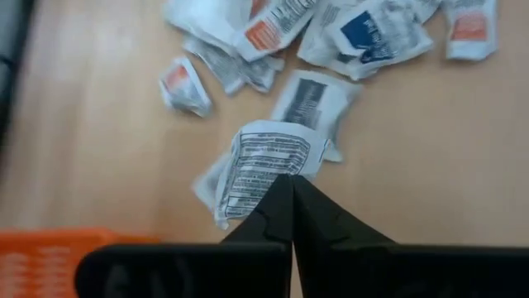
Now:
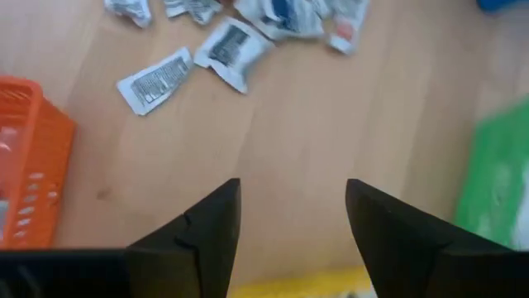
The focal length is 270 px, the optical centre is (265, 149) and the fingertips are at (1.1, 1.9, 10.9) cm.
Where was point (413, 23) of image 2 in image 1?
out of view
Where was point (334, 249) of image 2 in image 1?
out of view
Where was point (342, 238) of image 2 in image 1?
out of view
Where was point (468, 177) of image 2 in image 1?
out of view
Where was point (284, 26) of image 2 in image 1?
[371, 58]
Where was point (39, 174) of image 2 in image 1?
out of view
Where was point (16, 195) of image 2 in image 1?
out of view
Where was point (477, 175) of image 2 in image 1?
out of view
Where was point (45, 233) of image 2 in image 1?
out of view
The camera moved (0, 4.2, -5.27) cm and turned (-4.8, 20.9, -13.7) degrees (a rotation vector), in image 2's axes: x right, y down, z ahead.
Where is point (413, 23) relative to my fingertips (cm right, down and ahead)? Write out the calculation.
Same point in image 1: out of view, so can't triangulate
Depth by eye ≈ 24.2 cm
Right of the camera ≈ 13.5 cm
Down from the camera ≈ -11.5 cm
From the fingertips = (right, down, depth) − fingertips = (13.5, -11.5, 24.2) − (1.1, 1.9, 10.9) = (12.4, -13.4, 13.3) cm
Between the fingers? no
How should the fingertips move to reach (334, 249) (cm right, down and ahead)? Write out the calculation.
Same point in image 1: out of view, so can't triangulate
Depth by eye ≈ 21.5 cm
Right of the camera = (x − centre x) × depth ÷ focal length = (334 − 265) × 21.5 ÷ 270 = 5.5 cm
Down from the camera = (y − centre y) × depth ÷ focal length = (249 − 149) × 21.5 ÷ 270 = 8.0 cm
From the fingertips = (right, down, depth) − fingertips = (5.5, 8.0, 21.5) − (1.1, 1.9, 10.9) = (4.4, 6.1, 10.6) cm
Between the fingers? no
